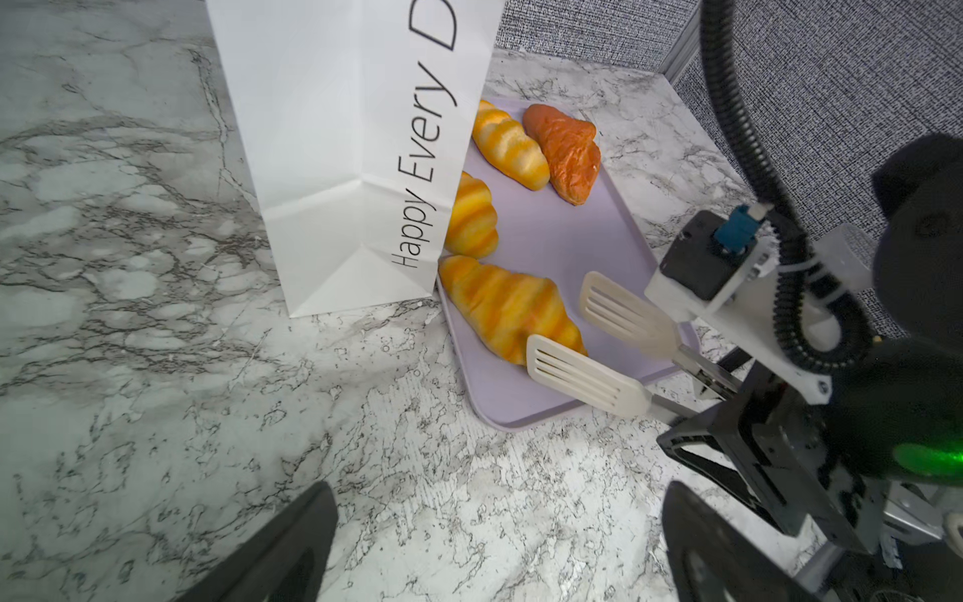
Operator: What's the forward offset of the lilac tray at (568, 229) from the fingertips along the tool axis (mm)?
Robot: ~325 mm
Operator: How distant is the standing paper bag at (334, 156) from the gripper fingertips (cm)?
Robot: ~15.6 cm
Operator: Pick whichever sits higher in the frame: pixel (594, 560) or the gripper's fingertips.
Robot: The gripper's fingertips
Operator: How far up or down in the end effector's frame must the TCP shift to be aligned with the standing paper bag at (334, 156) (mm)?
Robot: Up: 77 mm
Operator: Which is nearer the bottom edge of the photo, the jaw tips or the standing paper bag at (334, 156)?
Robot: The jaw tips
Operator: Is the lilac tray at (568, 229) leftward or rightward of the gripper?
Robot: Right
